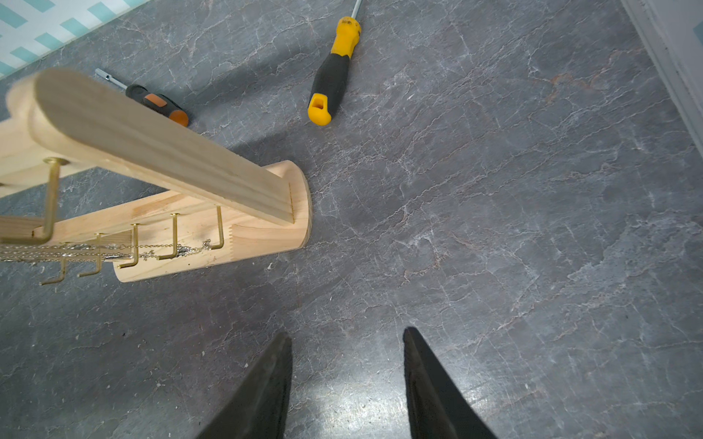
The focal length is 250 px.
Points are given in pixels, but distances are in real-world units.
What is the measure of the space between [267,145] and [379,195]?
0.474 ft

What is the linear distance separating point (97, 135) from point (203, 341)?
24.1 cm

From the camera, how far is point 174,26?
354mm

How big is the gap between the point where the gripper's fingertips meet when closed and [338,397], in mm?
174

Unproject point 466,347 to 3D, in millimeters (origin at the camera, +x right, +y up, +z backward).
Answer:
(104, -109, -212)

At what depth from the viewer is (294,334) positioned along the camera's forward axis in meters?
0.248

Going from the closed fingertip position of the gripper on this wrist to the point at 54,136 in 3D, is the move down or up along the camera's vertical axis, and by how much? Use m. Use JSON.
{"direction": "up", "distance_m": 0.076}

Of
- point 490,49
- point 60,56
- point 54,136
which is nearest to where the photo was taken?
point 54,136

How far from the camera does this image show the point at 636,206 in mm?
201

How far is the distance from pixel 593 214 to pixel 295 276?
0.273 m

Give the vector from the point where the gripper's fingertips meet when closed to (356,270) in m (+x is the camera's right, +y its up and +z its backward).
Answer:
(0.010, -0.003, -0.149)

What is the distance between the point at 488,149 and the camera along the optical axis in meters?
0.233

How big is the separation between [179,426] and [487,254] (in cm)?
35.3

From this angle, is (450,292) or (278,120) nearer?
(450,292)

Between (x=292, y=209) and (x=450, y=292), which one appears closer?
(x=450, y=292)

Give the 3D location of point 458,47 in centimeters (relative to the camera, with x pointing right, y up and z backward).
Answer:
(11.7, 16.0, -25.6)

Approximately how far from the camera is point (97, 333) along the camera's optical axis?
0.302m

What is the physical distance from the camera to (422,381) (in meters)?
0.072

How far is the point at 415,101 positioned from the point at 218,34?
0.283 metres

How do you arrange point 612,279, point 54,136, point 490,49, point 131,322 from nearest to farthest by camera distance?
point 54,136, point 612,279, point 490,49, point 131,322

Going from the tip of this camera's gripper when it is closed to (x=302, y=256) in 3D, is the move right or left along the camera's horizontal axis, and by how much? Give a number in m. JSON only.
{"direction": "left", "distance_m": 0.046}

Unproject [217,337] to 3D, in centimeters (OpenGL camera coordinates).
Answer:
(-13.9, -12.6, -26.6)

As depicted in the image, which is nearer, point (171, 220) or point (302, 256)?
point (171, 220)

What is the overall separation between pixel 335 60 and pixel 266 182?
142 mm

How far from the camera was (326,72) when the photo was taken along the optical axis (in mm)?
253

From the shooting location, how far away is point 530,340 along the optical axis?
20.3cm

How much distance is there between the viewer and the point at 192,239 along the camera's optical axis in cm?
27.4
